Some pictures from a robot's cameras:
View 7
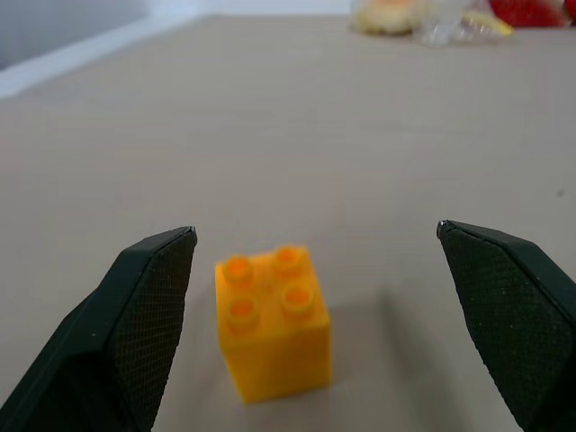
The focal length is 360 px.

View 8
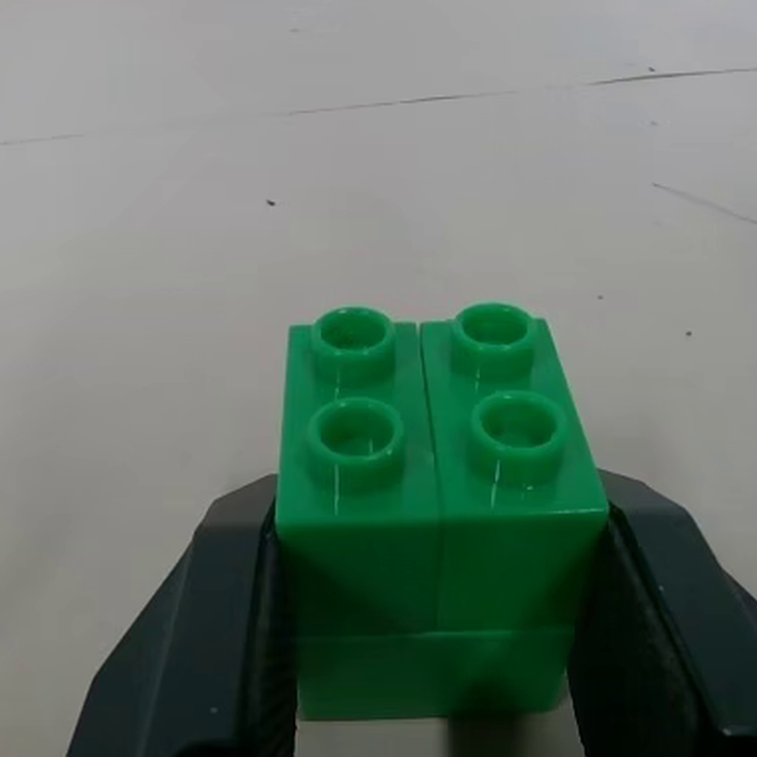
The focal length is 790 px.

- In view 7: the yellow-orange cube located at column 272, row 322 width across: 0.032 m
